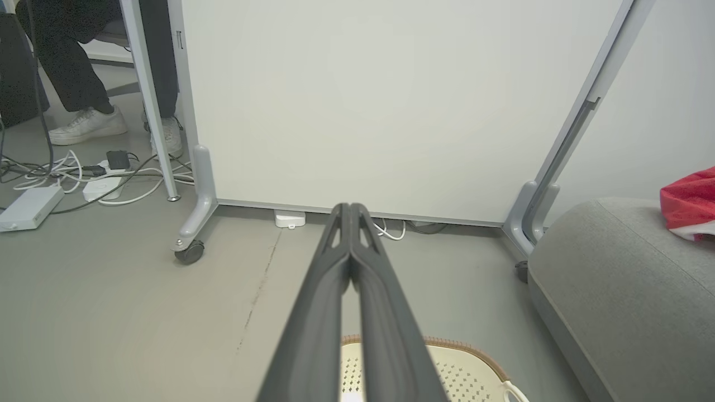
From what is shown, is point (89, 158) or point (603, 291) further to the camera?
point (89, 158)

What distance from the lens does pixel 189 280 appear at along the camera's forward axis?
65.3 centimetres

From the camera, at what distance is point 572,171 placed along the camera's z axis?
32.06 inches

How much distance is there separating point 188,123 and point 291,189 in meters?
0.31

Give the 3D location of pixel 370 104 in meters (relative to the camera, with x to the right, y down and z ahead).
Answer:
(0.034, -0.221, 0.687)

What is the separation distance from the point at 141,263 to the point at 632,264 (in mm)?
1034

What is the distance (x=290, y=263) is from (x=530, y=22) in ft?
2.71

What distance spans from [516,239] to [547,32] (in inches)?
22.83

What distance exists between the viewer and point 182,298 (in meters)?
0.61

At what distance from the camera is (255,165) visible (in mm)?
762

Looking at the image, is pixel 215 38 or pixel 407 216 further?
pixel 407 216

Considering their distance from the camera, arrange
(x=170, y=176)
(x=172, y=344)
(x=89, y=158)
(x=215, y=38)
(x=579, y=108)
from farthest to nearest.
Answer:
(x=89, y=158) > (x=170, y=176) > (x=579, y=108) > (x=215, y=38) > (x=172, y=344)

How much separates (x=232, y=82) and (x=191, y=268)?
0.47 metres

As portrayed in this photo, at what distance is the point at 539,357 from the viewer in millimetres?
597

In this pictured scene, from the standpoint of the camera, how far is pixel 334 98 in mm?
676

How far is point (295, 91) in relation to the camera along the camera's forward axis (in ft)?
2.17

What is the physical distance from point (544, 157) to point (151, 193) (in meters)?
1.26

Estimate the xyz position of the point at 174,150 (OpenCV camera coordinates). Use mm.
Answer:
(-774, -178, 1141)

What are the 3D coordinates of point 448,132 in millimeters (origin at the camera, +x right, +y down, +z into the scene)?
(245, -161, 734)

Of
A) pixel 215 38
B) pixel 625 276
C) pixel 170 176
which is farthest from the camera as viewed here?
pixel 170 176

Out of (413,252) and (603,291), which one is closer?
(603,291)

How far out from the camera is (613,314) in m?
0.44

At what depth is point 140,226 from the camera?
78.1 centimetres
